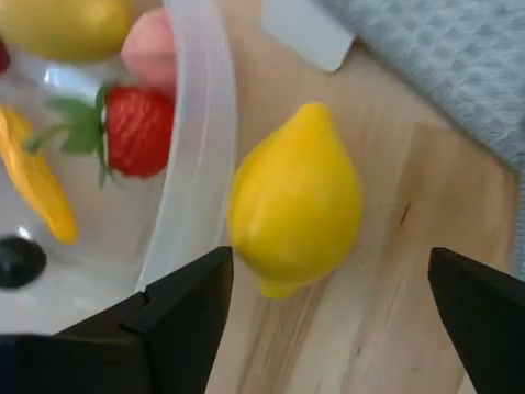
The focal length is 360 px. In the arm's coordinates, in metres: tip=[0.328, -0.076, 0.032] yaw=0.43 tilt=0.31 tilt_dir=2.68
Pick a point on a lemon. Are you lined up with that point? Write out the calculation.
Lemon: pixel (294, 207)
Spot straight below the gripper: (332, 259)
Error right in the image: about -0.010 m
Error up in the image: about 0.018 m
Image right, in the arm's axes = (cos(yaw), sin(yaw)) = (cos(0.43), sin(0.43)) = (0.909, 0.417)
Image up, in the arm's axes = (-sin(yaw), cos(yaw)) = (-0.417, 0.909)
Move = error right * image right + error up * image up = -0.010 * (0.909, 0.417) + 0.018 * (-0.417, 0.909) = (-0.017, 0.012) m
Target = tip + move = (0.328, -0.076) + (-0.017, 0.012) = (0.311, -0.064) m
Length of the move = sqrt((-0.017)^2 + 0.012^2) = 0.021 m
Lined up (within 0.02 m)? 0.021 >= 0.02, so no
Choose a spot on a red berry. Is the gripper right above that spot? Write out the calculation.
Red berry: pixel (138, 108)
Spot straight below the gripper: (332, 259)
Error right in the image: about -0.062 m
Error up in the image: about 0.047 m
Image right, in the arm's axes = (cos(yaw), sin(yaw)) = (cos(0.43), sin(0.43)) = (0.909, 0.417)
Image up, in the arm's axes = (-sin(yaw), cos(yaw)) = (-0.417, 0.909)
Move = error right * image right + error up * image up = -0.062 * (0.909, 0.417) + 0.047 * (-0.417, 0.909) = (-0.076, 0.017) m
Target = tip + move = (0.328, -0.076) + (-0.076, 0.017) = (0.252, -0.059) m
Length of the move = sqrt((-0.076)^2 + 0.017^2) = 0.078 m
Lined up (within 0.02 m)? 0.078 >= 0.02, so no
